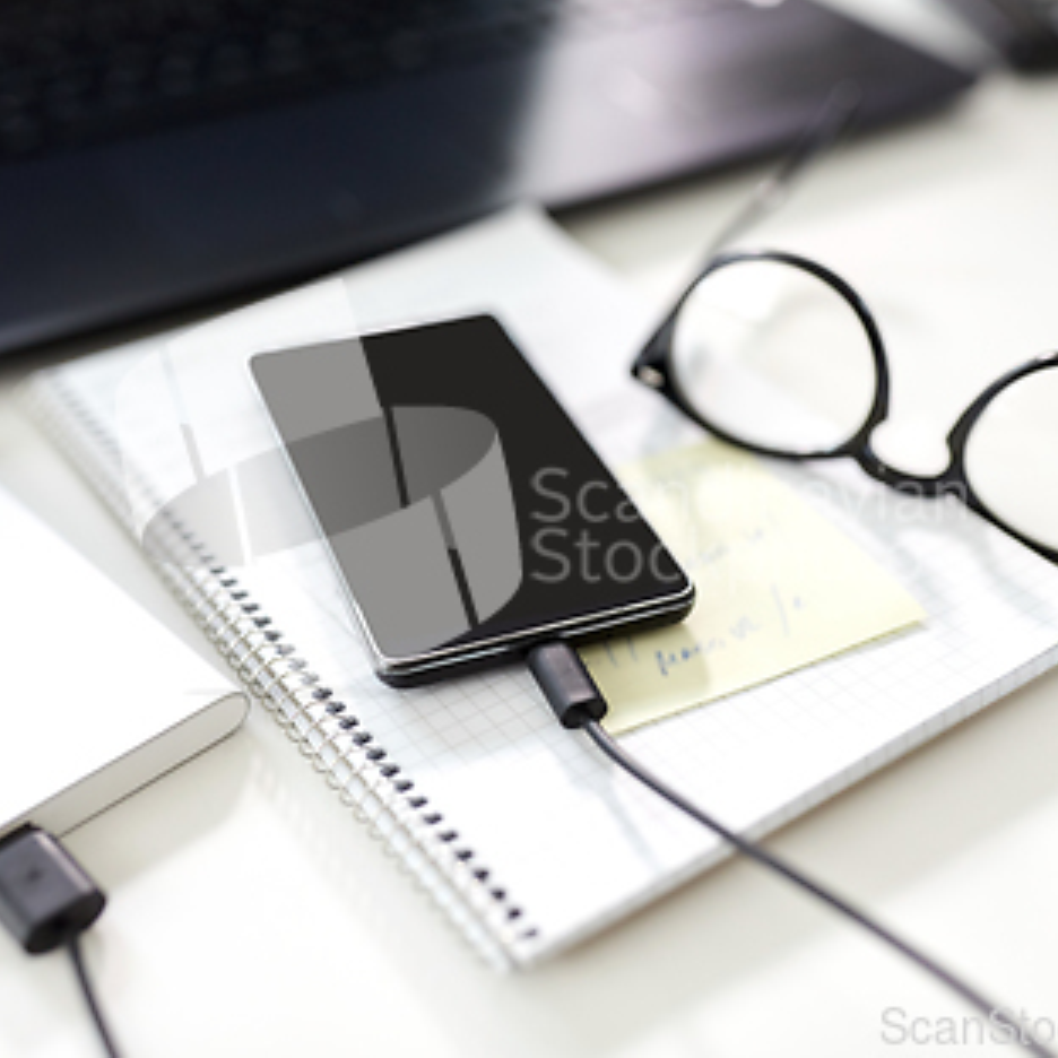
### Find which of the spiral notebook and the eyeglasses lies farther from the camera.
the eyeglasses

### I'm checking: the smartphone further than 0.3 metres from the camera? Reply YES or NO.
YES

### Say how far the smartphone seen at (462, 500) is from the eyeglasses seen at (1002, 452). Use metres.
0.136 metres

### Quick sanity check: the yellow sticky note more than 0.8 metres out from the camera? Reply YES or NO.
NO

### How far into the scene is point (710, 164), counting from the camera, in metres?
0.555 metres

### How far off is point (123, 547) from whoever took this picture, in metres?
0.423 metres

